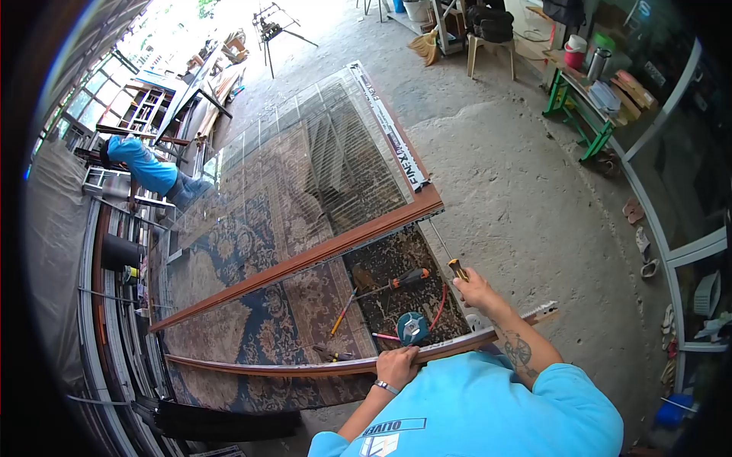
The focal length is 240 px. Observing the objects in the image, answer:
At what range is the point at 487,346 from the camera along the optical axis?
0.536 meters

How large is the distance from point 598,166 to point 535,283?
97.9 cm

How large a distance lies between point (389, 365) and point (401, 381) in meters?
0.047

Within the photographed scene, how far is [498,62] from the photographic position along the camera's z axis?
5.454 ft

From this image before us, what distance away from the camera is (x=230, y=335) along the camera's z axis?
692 millimetres

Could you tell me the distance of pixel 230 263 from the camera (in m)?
0.787

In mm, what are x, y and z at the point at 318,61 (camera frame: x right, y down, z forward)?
(-886, -2099, 2401)

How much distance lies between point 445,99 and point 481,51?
35.98 inches

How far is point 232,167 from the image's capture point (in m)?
0.976

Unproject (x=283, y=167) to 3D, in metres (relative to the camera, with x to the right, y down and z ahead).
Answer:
(-0.400, -0.222, 0.828)

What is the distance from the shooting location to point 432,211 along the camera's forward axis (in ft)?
1.925

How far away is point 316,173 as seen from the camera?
29.63 inches

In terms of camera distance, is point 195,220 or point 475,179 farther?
point 475,179

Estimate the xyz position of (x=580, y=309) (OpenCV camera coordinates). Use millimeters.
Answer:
(1202, 528, 1027)

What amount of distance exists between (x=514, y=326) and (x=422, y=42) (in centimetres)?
250.4

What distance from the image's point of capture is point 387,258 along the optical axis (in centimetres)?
65.1

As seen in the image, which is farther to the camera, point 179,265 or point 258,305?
point 179,265

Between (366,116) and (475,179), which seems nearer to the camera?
(366,116)

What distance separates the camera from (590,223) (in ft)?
3.673

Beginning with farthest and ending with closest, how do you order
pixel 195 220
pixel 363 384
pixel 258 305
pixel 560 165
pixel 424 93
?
pixel 424 93
pixel 560 165
pixel 195 220
pixel 258 305
pixel 363 384

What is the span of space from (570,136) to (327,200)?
173.1 centimetres

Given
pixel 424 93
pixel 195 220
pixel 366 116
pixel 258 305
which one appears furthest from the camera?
pixel 424 93

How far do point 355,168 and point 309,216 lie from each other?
0.218 meters
